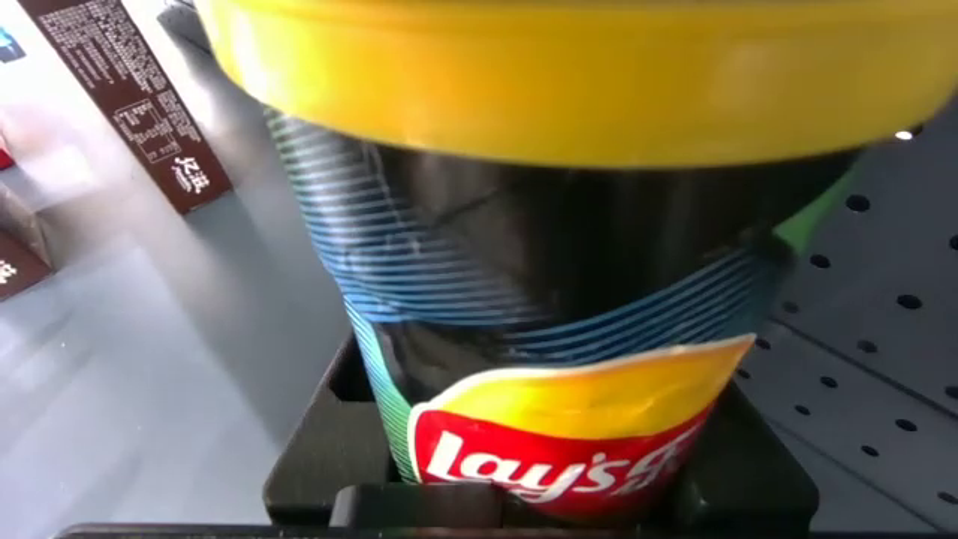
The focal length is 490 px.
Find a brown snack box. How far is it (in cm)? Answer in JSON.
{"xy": [135, 90], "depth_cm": 30.4}
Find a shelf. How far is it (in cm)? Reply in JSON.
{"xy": [150, 330], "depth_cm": 29.7}
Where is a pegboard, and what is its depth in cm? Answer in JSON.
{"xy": [885, 330], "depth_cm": 15.5}
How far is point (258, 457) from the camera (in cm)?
23.7
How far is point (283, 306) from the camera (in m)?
0.30
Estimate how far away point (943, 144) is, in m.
0.12
